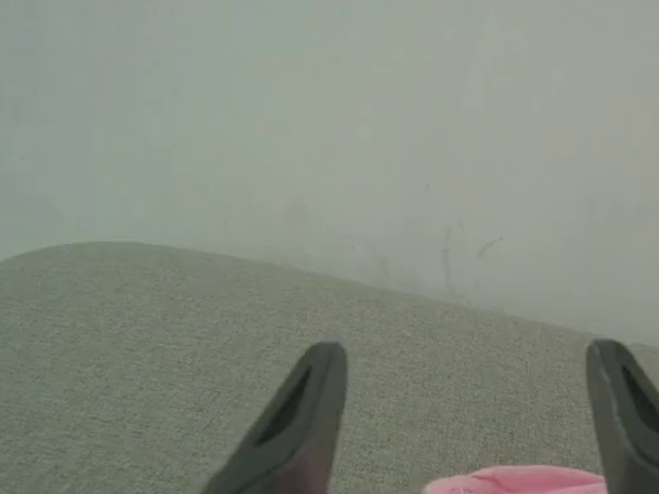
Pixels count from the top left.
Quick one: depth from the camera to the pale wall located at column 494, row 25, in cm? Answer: 46.9 cm
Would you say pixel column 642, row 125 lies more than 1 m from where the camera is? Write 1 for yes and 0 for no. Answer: 0
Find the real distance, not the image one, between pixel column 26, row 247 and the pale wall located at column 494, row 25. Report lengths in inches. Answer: 21.2 in
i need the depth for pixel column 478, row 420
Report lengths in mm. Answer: 297 mm
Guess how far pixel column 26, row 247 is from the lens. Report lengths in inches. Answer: 29.1 in
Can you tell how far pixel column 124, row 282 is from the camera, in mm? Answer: 445 mm
